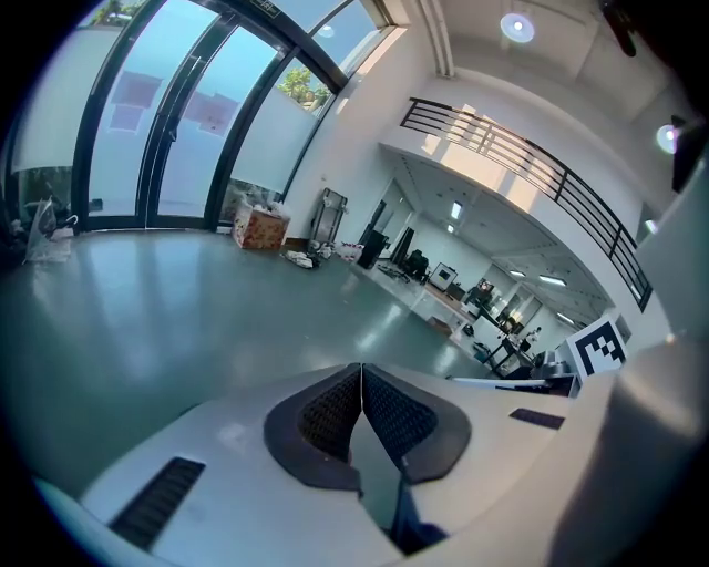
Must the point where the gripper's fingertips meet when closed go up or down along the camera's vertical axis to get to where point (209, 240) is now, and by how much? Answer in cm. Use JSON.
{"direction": "up", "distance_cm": 51.6}

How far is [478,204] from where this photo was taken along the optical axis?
10.362ft

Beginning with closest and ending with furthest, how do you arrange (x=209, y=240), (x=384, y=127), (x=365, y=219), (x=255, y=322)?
1. (x=255, y=322)
2. (x=209, y=240)
3. (x=384, y=127)
4. (x=365, y=219)

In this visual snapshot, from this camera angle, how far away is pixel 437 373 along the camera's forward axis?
1.548 metres

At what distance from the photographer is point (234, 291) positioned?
1.168 m

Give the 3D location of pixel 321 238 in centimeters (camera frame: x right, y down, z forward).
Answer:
(-69.1, -75.6, 286.1)

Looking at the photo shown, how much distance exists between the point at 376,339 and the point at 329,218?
2.149 meters

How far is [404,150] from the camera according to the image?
2.451m

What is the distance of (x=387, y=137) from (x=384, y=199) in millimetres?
2134

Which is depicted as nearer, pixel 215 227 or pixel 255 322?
pixel 255 322

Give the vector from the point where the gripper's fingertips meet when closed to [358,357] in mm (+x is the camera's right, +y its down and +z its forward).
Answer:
(-31, 549, 1165)

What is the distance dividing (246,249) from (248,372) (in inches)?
61.19

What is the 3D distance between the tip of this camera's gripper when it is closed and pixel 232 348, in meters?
1.090

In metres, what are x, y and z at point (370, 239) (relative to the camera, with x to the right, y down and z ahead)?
(0.246, -1.116, 4.393)

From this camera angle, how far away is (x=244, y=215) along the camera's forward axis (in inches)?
65.12

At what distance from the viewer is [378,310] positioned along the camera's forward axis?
221.1cm

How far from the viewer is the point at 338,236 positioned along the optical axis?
3.494 metres

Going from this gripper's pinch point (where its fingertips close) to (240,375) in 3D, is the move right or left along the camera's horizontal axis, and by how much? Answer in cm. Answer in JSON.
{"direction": "left", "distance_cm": 64.4}

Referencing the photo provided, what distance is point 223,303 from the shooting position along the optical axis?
101.4cm

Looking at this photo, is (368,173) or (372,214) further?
(372,214)

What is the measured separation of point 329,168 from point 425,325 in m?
2.910

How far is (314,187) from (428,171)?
270.2 centimetres

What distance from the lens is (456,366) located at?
1894 mm

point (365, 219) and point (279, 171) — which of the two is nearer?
point (279, 171)

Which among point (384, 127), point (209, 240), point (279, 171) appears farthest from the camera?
point (384, 127)

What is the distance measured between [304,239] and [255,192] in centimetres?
108.7

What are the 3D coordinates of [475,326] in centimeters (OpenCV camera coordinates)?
(358.3, 139.7, 460.8)
